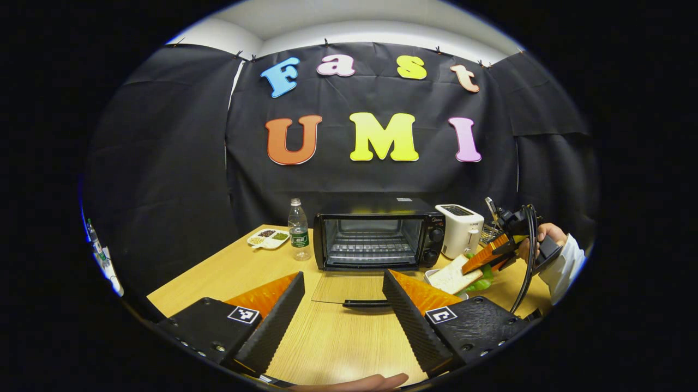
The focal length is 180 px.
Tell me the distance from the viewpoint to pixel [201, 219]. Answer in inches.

About 24.6 inches.

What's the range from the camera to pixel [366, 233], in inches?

About 24.2 inches from the camera.

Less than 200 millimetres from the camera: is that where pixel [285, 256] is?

no

